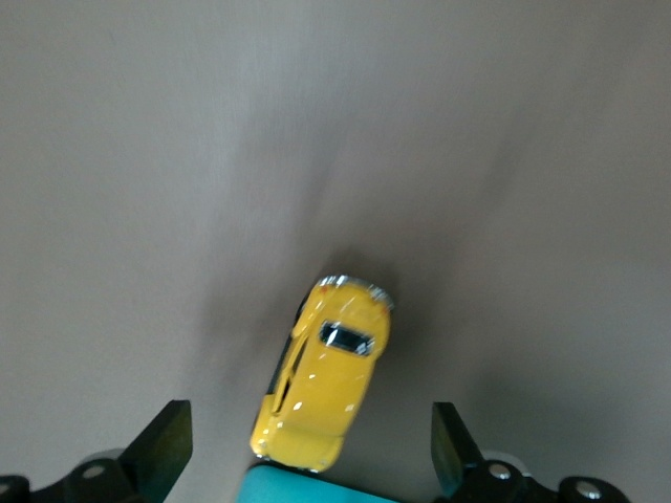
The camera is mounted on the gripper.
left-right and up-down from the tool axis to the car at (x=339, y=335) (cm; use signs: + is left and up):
(-1.0, 2.6)
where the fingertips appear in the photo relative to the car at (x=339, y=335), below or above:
below
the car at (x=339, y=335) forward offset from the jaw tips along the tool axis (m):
0.016
